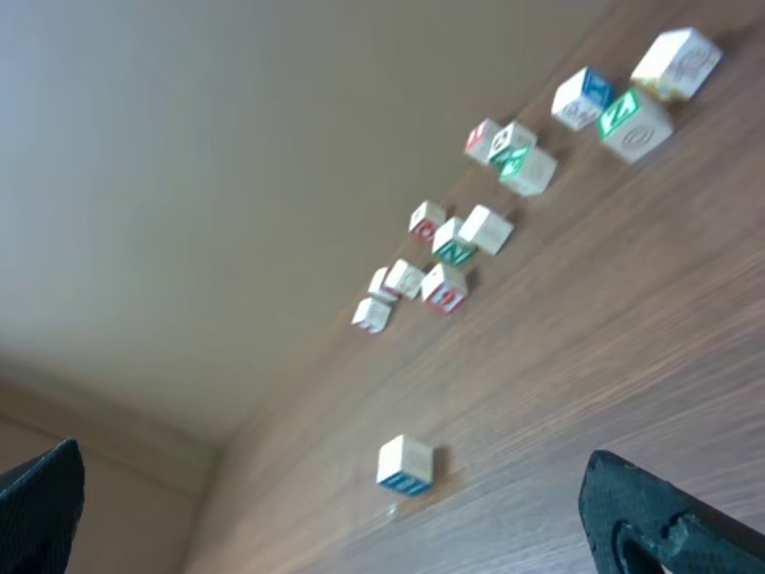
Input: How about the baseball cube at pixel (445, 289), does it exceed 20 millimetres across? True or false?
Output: true
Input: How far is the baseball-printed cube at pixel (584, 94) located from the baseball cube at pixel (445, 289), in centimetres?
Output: 19.2 centimetres
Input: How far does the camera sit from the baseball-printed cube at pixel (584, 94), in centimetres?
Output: 40.4 centimetres
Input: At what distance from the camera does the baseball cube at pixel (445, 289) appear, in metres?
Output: 0.468 metres
